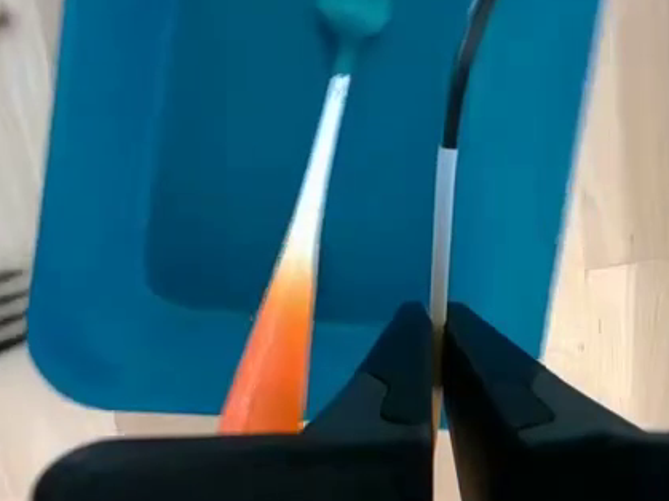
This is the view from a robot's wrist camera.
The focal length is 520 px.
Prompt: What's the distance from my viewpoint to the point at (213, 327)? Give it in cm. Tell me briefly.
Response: Around 18.3 cm.

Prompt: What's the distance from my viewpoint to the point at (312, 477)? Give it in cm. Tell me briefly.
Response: Around 3.7 cm.

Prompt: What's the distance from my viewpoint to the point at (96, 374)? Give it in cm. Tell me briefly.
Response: Around 12.7 cm.

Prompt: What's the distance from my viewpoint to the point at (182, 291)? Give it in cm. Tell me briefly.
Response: Around 18.7 cm.

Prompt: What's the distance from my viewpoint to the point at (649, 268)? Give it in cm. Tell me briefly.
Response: Around 21.4 cm.

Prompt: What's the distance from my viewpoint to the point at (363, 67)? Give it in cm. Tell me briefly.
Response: Around 18.6 cm.

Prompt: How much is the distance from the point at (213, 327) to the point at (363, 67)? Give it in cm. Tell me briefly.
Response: approx 10.5 cm

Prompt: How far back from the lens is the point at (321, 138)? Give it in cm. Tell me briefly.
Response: Its depth is about 18.6 cm.

